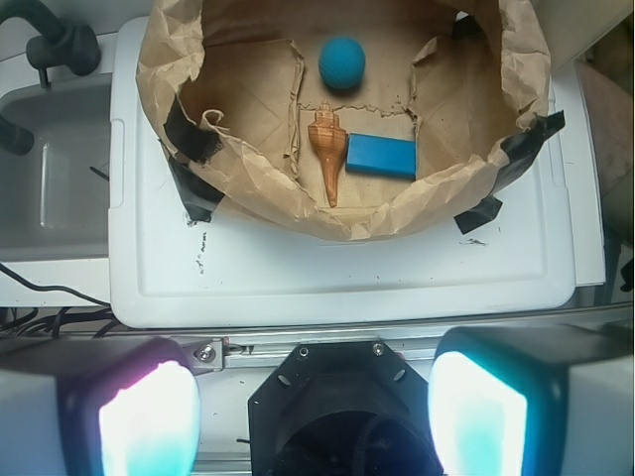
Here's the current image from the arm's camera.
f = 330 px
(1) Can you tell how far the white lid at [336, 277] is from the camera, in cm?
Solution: 28.4 centimetres from the camera.
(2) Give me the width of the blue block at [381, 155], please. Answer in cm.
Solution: That'd be about 3.2 centimetres.
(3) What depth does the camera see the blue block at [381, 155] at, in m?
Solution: It's 0.280 metres away.
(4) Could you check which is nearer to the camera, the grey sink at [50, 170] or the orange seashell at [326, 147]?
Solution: The orange seashell, by the look of it.
